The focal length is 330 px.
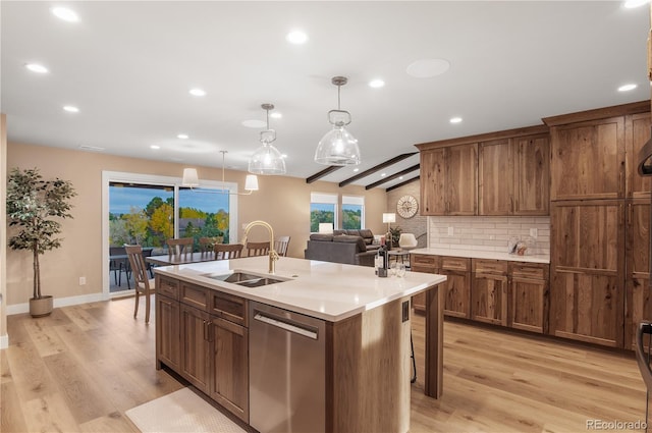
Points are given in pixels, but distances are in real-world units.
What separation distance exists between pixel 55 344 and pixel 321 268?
2.97m

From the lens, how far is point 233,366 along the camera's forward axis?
2.09m

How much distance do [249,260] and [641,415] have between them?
3251 mm

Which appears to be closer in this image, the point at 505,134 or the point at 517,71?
the point at 517,71

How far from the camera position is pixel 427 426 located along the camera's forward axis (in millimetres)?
2141

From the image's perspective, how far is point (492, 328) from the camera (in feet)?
13.2

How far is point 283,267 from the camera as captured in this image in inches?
116

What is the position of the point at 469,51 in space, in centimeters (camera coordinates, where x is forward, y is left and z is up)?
(218, -94, 108)

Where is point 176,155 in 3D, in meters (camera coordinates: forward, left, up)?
(5.60, 2.51, 1.03)

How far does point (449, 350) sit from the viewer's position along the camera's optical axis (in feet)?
11.0

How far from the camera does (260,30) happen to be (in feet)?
6.38

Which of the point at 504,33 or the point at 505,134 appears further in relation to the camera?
the point at 505,134

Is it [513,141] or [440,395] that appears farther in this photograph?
[513,141]

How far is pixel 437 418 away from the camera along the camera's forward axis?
2229mm

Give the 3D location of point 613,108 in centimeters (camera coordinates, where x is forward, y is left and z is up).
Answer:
(323, -280, 105)

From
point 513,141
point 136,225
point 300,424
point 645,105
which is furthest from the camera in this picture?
point 136,225

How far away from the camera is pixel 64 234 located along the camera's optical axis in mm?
4961

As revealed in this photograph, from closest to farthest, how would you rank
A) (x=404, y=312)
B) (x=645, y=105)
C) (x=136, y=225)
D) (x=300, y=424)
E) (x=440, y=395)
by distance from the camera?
(x=300, y=424)
(x=404, y=312)
(x=440, y=395)
(x=645, y=105)
(x=136, y=225)

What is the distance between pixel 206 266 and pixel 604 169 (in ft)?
13.1

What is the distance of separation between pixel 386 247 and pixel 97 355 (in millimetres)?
2991

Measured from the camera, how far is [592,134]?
11.1 feet

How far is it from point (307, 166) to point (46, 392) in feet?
17.9

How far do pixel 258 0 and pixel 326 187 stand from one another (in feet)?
25.1
